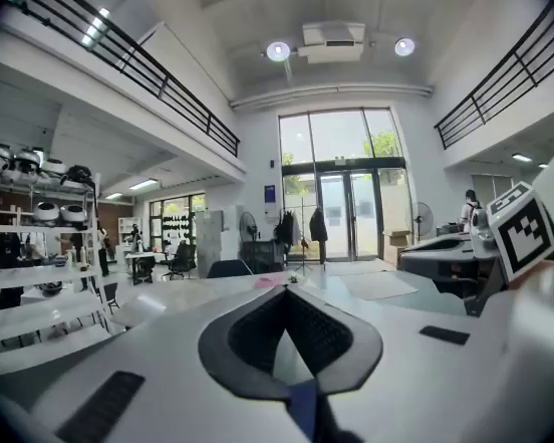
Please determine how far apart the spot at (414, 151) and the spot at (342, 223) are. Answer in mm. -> 2959 mm
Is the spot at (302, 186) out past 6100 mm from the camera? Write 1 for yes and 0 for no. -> 0
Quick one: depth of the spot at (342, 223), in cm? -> 389.2 cm
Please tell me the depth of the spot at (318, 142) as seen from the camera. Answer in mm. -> 4037 mm
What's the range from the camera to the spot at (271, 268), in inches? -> 154.0 in
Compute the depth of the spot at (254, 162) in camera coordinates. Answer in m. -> 4.269 m
